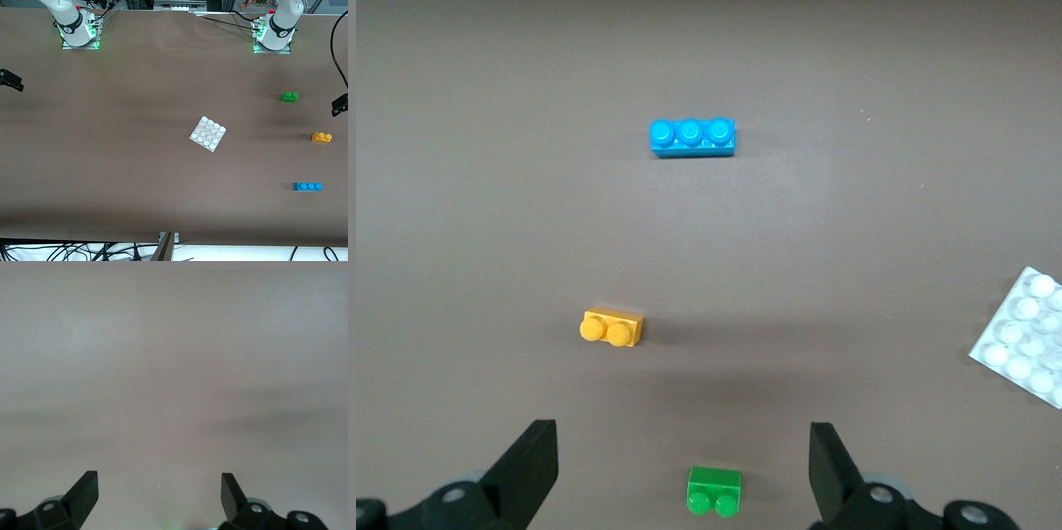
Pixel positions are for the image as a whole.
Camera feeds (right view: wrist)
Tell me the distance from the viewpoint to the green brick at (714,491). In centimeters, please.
49.9 cm.

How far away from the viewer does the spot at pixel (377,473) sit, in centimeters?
55.6 cm.

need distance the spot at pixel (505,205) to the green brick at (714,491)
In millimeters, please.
426 mm.

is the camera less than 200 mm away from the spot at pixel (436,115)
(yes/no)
No.

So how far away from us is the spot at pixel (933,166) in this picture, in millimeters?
505 mm.

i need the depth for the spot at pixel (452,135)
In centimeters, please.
52.0 cm.

